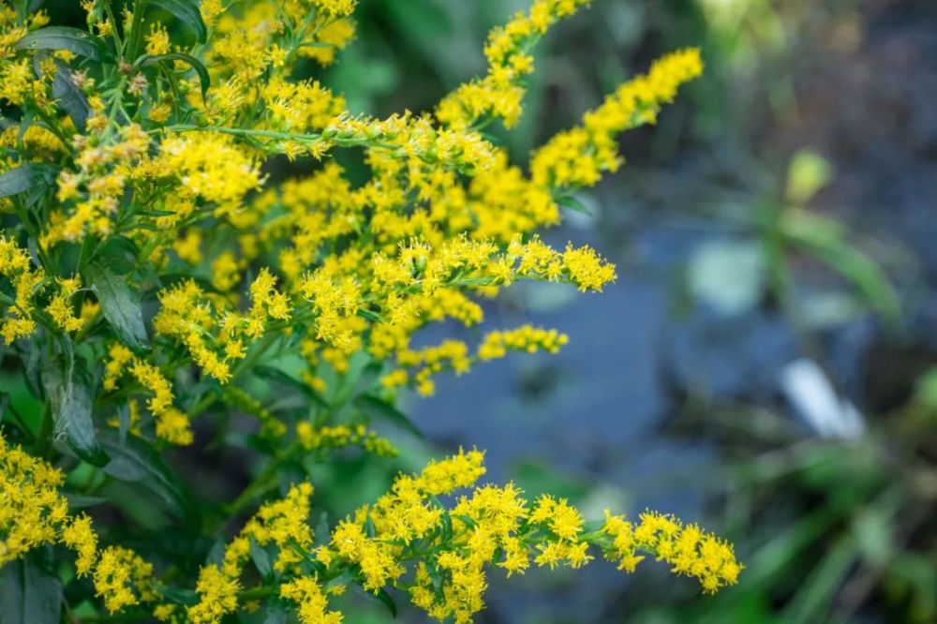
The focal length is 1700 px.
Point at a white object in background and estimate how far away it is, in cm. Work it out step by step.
Position in the image: (820, 401)
Endpoints: (785, 366), (856, 438)
Size in the image = √((856 - 785)² + (438 - 366)²) = 101 px
Actual size ≈ 9.5 cm
Depth = focal length × actual size / size in the image = 1700 × 9.5 / 101 = 159.9 cm
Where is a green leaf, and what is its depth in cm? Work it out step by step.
Position in the image: (844, 260)
Endpoints: (789, 210), (900, 311)
Size in the image = √((900 - 789)² + (311 - 210)²) = 150 px
Actual size ≈ 16.0 cm
Depth = focal length × actual size / size in the image = 1700 × 16.0 / 150 = 181.3 cm
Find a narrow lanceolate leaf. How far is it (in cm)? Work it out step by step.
Position in the image: (73, 408)
Endpoints: (58, 358), (90, 463)
Size in the image = √((90 - 58)² + (463 - 358)²) = 110 px
Actual size ≈ 5.1 cm
Depth = focal length × actual size / size in the image = 1700 × 5.1 / 110 = 78.8 cm
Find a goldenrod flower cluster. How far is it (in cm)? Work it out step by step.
Position in the image: (343, 438)
Endpoints: (296, 432), (399, 452)
Size in the image = √((399 - 296)² + (452 - 432)²) = 105 px
Actual size ≈ 5.5 cm
Depth = focal length × actual size / size in the image = 1700 × 5.5 / 105 = 89.0 cm
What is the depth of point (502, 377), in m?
1.793
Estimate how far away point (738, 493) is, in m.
1.601
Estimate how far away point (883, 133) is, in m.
2.059
